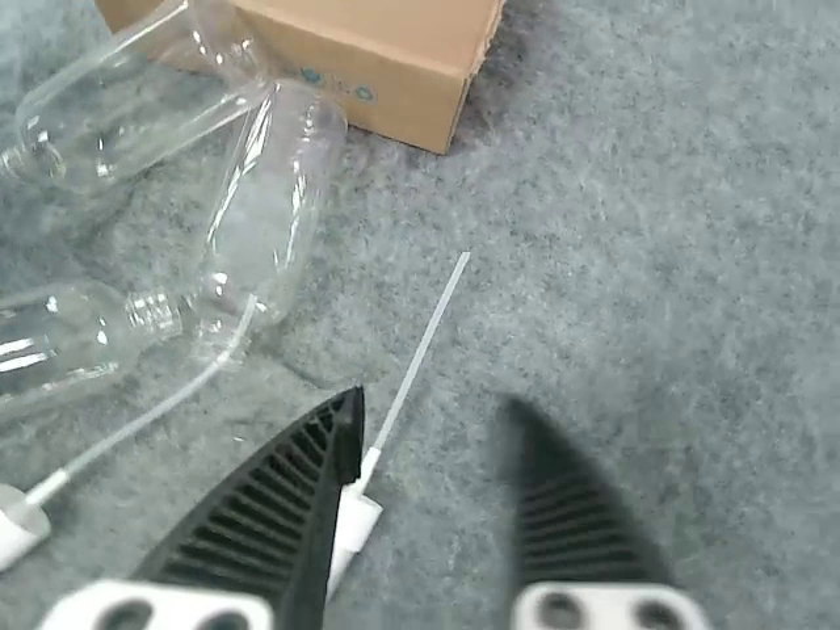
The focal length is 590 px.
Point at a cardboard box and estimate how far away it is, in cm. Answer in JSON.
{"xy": [398, 59], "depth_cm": 21.5}
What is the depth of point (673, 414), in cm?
24.1
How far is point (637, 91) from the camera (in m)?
0.28
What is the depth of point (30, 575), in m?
0.21
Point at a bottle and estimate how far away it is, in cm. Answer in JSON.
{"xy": [71, 337], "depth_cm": 23.0}
